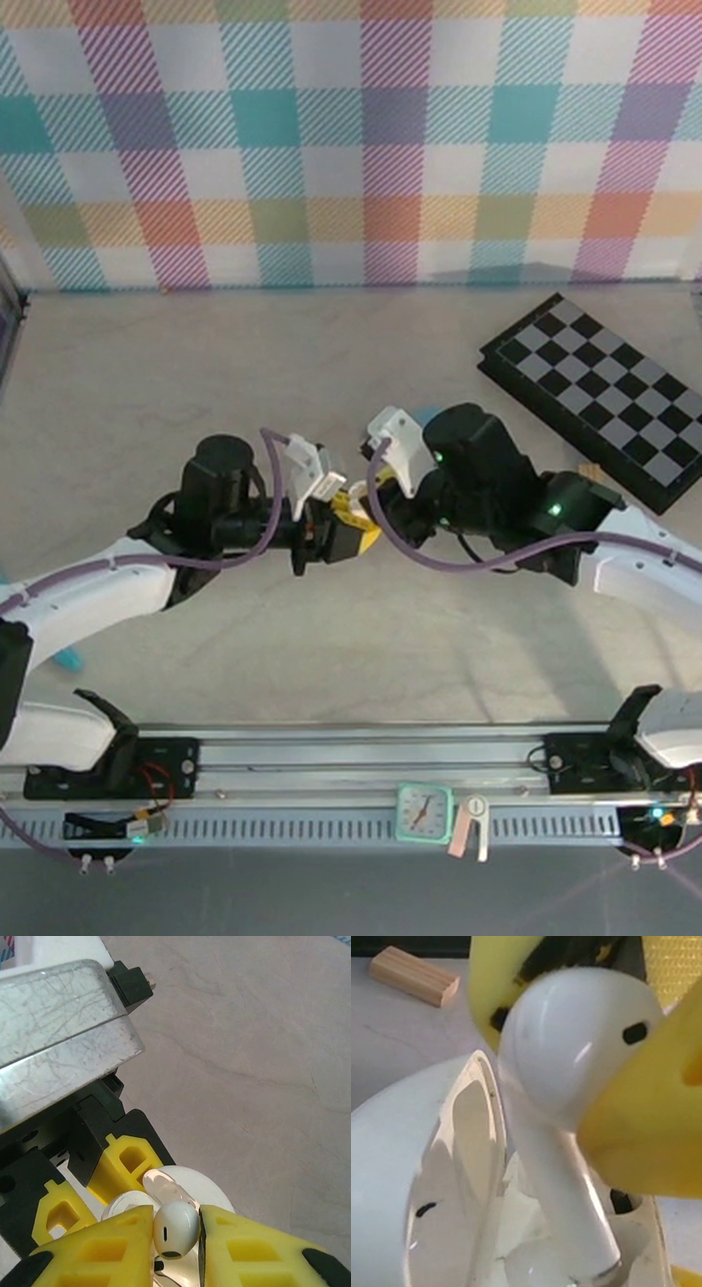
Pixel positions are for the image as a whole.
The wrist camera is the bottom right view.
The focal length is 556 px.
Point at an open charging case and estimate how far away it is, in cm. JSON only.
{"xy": [403, 1200], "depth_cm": 5.0}
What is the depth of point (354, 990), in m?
0.399
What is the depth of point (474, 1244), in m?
0.065
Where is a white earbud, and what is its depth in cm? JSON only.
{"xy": [566, 1038], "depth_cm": 4.7}
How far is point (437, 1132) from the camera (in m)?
0.061
